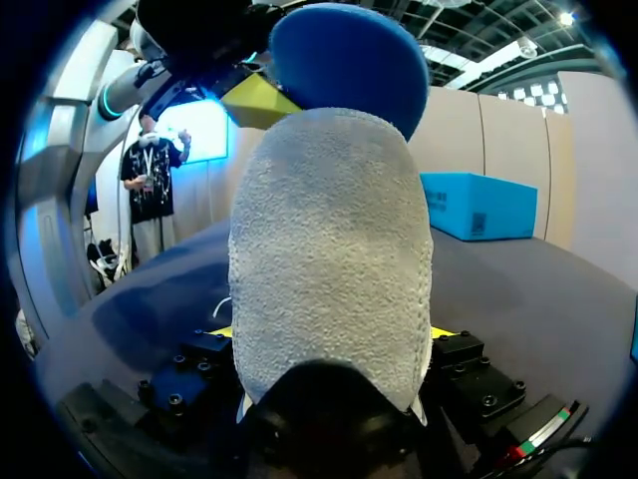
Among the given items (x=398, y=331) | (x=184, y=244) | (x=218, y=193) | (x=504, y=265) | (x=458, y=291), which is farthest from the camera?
(x=218, y=193)

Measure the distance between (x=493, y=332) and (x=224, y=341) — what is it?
0.635 feet

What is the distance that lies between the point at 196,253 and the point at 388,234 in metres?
0.386

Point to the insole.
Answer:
(349, 60)

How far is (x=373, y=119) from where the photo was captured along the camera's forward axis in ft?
0.209

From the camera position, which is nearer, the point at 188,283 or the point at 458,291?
the point at 458,291

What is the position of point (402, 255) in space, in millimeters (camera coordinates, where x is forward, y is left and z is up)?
(62, -21, -3)

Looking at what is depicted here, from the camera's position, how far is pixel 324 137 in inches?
2.41

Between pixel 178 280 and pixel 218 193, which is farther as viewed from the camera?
pixel 218 193

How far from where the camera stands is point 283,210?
6.2 cm

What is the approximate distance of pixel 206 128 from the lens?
1.510m

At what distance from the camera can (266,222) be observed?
0.204 ft

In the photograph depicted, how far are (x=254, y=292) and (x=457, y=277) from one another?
0.251m

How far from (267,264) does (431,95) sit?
2171mm

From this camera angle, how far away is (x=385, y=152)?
0.064 meters

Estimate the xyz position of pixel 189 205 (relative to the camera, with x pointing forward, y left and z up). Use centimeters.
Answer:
(173.7, 144.4, 40.7)

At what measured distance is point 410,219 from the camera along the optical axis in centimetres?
6.5

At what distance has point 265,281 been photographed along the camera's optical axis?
0.060 m
